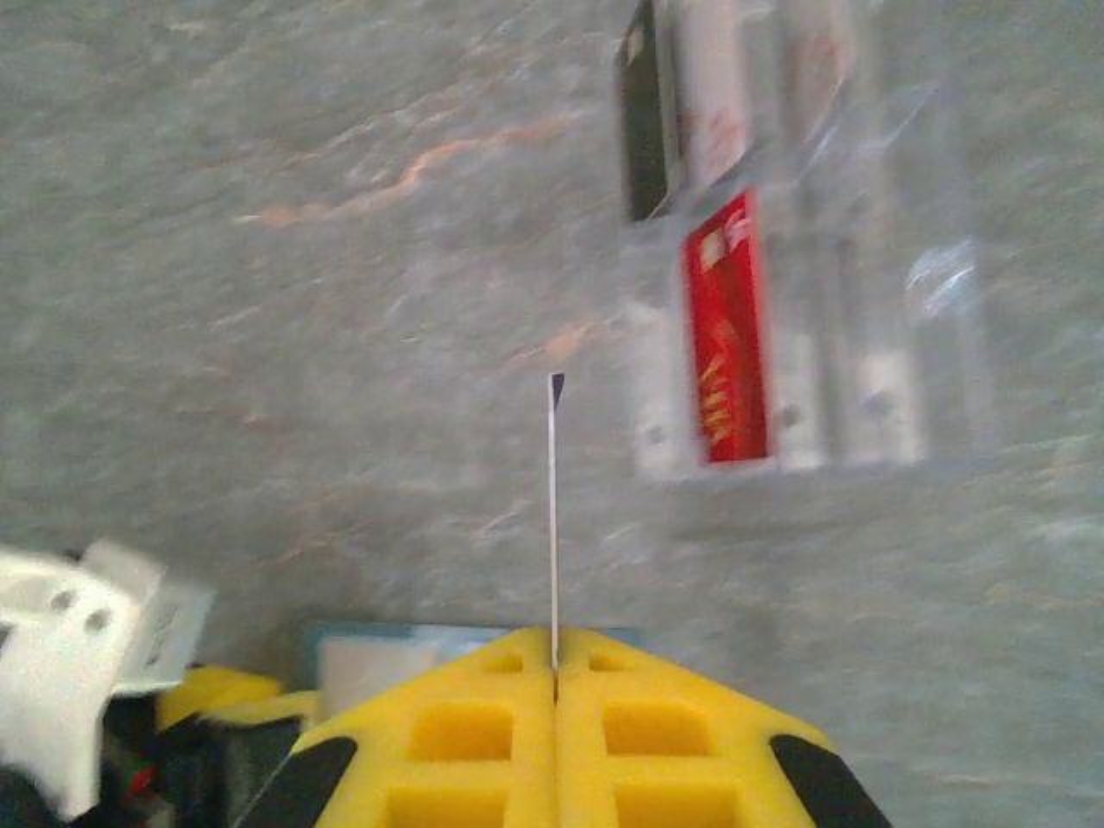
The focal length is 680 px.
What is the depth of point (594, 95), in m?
0.302
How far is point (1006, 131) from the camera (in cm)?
25.8
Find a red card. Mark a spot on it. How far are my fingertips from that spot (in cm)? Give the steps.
Where the fingertips would meet: at (561, 662), depth ≈ 9.3 cm
Red card: at (721, 266), depth ≈ 22.7 cm
Ahead = object depth − fingertip depth = 22.7 − 9.3 = 13.4 cm
Right of the fingertips ≈ 5.4 cm
Down from the fingertips ≈ -8.3 cm
Total distance = √(ahead² + right² + down²) = √(13.4² + 5.4² + (-8.3)²) = 16.7 cm
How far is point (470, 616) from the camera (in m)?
0.293
